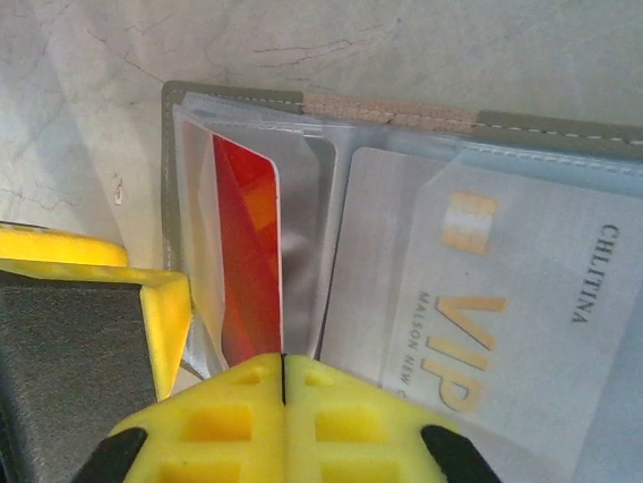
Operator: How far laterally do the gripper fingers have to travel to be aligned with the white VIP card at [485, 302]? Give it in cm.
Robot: Probably 4.5cm to the right.
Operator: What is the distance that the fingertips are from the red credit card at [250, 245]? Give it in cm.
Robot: Estimated at 3.3cm.
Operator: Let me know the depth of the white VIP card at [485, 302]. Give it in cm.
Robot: Roughly 9.8cm.
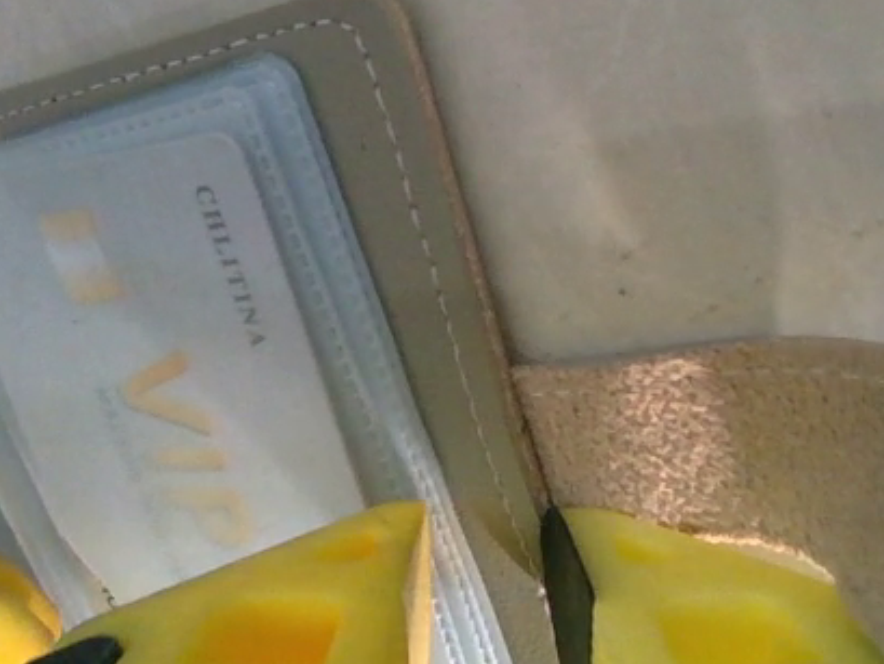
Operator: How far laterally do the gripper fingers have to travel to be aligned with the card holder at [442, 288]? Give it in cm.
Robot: Probably 0.6cm to the left.
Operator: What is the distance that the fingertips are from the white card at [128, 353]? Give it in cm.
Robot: Estimated at 5.0cm.
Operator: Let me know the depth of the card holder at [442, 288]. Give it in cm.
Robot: Roughly 8.4cm.
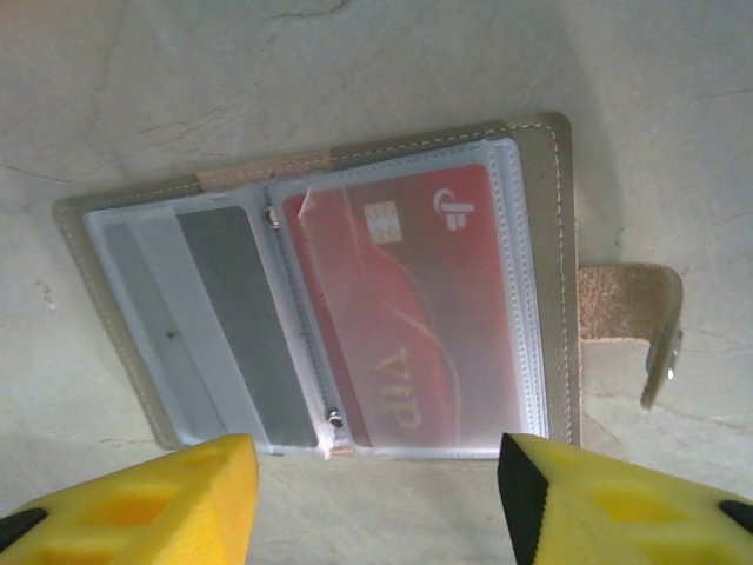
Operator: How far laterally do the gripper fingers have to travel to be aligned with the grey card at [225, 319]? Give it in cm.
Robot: Probably 4.8cm to the left.
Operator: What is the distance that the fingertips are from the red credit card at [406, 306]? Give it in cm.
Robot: Estimated at 4.7cm.
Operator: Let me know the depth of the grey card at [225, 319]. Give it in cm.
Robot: Roughly 14.6cm.
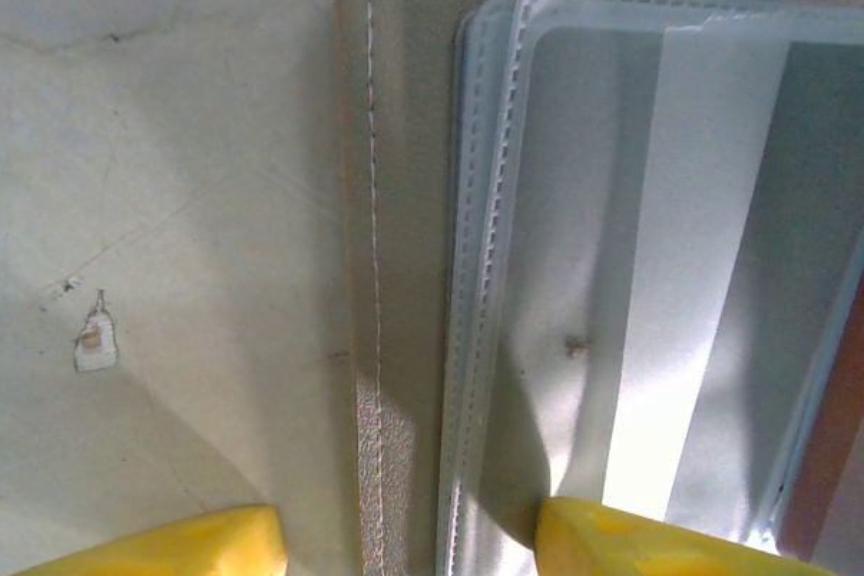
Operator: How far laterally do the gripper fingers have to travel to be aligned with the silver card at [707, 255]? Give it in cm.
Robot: Probably 4.6cm to the right.
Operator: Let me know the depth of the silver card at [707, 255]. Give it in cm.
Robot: Roughly 8.4cm.
